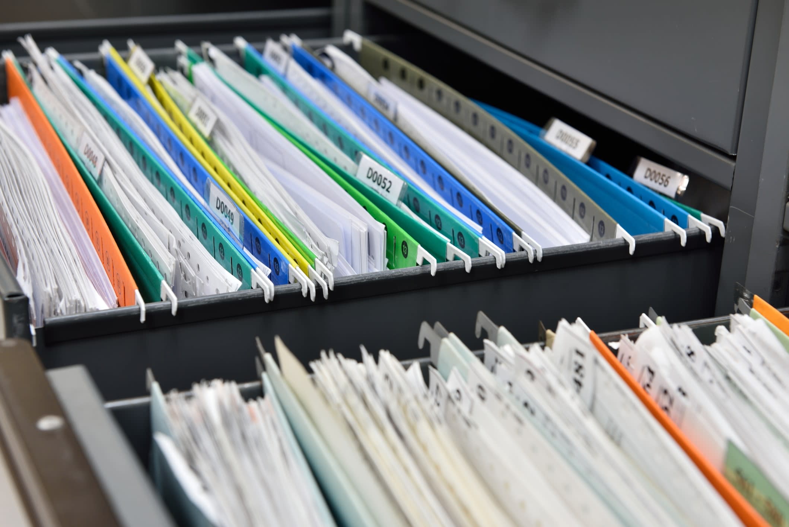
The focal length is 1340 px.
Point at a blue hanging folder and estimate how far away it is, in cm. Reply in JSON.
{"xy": [590, 180], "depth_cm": 106.7}
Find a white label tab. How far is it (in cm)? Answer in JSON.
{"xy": [225, 210], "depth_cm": 98.1}
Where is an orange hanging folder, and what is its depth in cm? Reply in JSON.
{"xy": [74, 189], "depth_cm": 102.8}
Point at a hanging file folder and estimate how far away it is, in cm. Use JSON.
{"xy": [489, 136], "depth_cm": 114.5}
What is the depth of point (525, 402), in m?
0.725
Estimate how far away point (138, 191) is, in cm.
100.8
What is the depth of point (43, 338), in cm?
83.3
